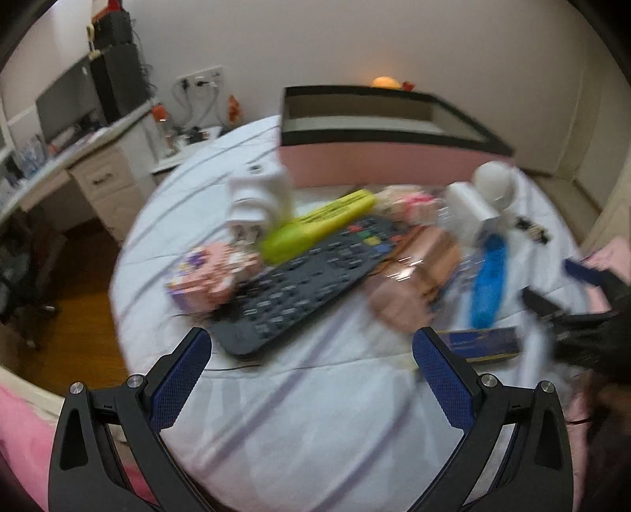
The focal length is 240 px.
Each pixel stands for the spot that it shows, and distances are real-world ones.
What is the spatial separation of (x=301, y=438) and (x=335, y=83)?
4.682 ft

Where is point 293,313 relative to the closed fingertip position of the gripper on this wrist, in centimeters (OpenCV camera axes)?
(-0.9, -0.5, 0.3)

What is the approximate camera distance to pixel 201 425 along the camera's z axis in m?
0.10

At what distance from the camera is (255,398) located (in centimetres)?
11.3

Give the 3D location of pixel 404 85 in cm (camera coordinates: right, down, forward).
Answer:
(55.3, -102.0, 107.5)

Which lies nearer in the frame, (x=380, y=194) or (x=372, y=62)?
(x=380, y=194)

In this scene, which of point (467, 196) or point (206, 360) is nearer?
point (206, 360)

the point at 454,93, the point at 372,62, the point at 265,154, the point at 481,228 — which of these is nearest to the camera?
the point at 481,228

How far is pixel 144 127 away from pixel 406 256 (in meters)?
1.19

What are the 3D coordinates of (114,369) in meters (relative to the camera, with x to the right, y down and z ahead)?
(-0.858, 0.486, 0.729)

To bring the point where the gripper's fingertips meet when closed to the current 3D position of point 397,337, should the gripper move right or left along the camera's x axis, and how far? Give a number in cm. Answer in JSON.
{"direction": "right", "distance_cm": 5.3}

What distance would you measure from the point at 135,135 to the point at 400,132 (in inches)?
41.06

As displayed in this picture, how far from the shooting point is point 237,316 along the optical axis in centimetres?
13.9

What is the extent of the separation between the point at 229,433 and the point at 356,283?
0.12 metres

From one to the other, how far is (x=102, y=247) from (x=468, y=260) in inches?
72.98

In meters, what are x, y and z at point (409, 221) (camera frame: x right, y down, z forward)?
(0.081, -0.031, 0.185)

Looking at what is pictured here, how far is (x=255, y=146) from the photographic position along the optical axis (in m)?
0.30

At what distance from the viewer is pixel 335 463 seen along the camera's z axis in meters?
0.09

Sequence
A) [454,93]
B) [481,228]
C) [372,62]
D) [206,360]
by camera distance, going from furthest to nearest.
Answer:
1. [454,93]
2. [372,62]
3. [481,228]
4. [206,360]

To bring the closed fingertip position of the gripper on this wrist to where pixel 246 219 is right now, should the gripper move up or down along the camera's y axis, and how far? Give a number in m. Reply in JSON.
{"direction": "up", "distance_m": 0.061}

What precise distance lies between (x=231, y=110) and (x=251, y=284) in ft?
3.90

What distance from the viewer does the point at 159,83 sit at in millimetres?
837

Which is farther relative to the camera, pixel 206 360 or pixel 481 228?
pixel 481 228

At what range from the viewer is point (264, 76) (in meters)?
0.97

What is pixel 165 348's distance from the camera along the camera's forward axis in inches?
5.09

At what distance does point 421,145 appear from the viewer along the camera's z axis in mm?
201

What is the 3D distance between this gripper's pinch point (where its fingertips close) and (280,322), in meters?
0.02
